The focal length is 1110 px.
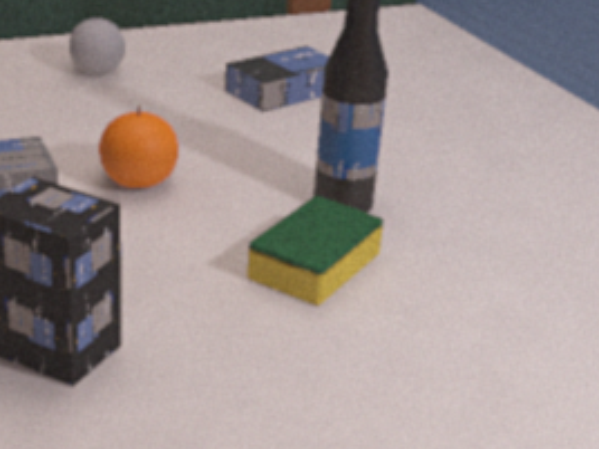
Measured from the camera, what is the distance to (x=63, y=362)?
79.9cm

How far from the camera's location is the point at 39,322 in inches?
31.26

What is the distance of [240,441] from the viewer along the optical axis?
768 mm

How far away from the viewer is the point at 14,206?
78.0 centimetres

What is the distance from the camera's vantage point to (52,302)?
779mm

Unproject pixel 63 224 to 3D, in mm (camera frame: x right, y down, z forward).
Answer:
(-162, 0, 762)

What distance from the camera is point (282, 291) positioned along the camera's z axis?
0.94 meters

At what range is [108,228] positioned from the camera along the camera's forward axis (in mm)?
789

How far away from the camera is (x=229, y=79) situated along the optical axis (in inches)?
51.40

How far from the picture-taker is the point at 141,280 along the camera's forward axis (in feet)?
3.08

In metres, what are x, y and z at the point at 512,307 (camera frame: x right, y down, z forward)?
(0.180, 0.070, 0.945)
